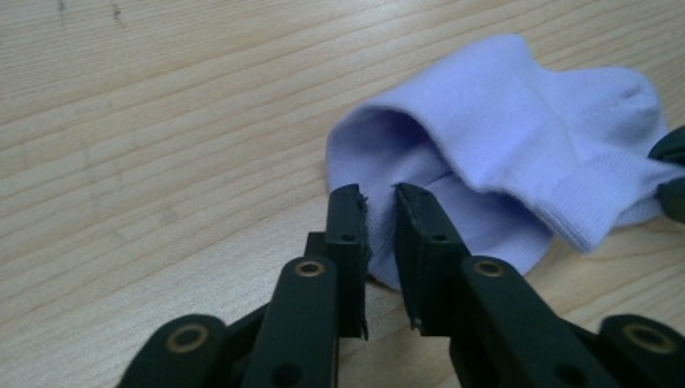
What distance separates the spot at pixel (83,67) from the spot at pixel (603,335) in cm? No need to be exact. 18 centimeters
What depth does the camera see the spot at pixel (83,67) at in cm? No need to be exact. 14 centimeters
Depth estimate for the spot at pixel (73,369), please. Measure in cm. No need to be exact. 9 centimeters
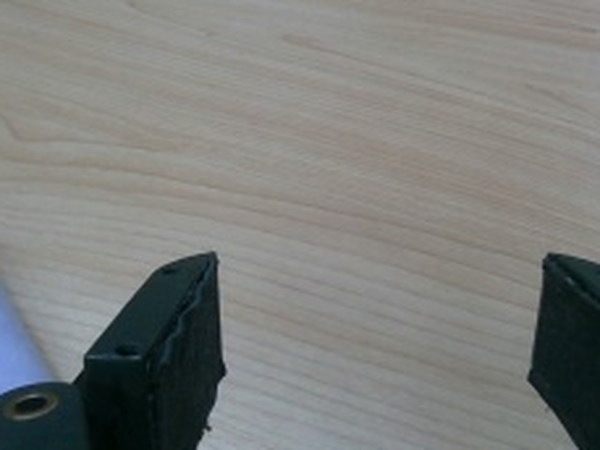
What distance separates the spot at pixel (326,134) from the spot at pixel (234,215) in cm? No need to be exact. 5 centimeters
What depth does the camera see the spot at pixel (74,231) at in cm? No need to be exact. 20 centimeters
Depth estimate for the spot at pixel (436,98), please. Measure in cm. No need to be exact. 24 centimeters
